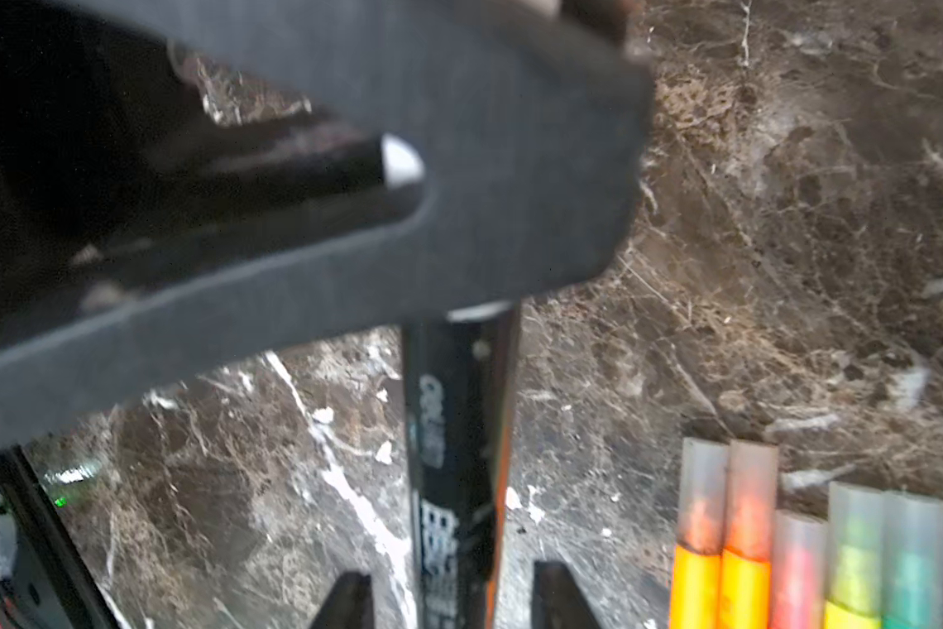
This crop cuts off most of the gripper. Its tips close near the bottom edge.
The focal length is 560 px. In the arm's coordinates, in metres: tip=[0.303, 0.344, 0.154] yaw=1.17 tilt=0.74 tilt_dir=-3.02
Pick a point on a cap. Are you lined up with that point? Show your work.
Cap: at (914, 516)
Going straight down, the gripper lands at: (454, 597)
Offset right in the picture ~ 0.097 m
Offset up in the picture ~ -0.003 m
Picture right, in the arm's axes = (cos(yaw), sin(yaw)) = (cos(1.17), sin(1.17)) = (0.390, 0.921)
Picture up, in the arm's axes = (-sin(yaw), cos(yaw)) = (-0.921, 0.390)
Move = offset right * picture right + offset up * picture up = 0.097 * (0.390, 0.921) + (-0.003) * (-0.921, 0.390) = (0.041, 0.088) m
Goal = tip + move = (0.303, 0.344) + (0.041, 0.088) = (0.344, 0.432) m
Distance to move = sqrt(0.041**2 + 0.088**2) = 0.097 m
Lined up (within 0.02 m)? 0.097 >= 0.02, so no
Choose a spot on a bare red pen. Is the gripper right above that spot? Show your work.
Bare red pen: at (798, 533)
Going straight down, the gripper lands at: (454, 597)
Offset right in the picture ~ 0.066 m
Offset up in the picture ~ -0.012 m (as if seen from straight overhead; perspective puts the point's pixel above the landing spot)
Picture right, in the arm's axes = (cos(yaw), sin(yaw)) = (cos(1.17), sin(1.17)) = (0.390, 0.921)
Picture up, in the arm's axes = (-sin(yaw), cos(yaw)) = (-0.921, 0.390)
Move = offset right * picture right + offset up * picture up = 0.066 * (0.390, 0.921) + (-0.012) * (-0.921, 0.390) = (0.037, 0.056) m
Goal = tip + move = (0.303, 0.344) + (0.037, 0.056) = (0.340, 0.400) m
Distance to move = sqrt(0.037**2 + 0.056**2) = 0.067 m
Lined up (within 0.02 m)? 0.067 >= 0.02, so no
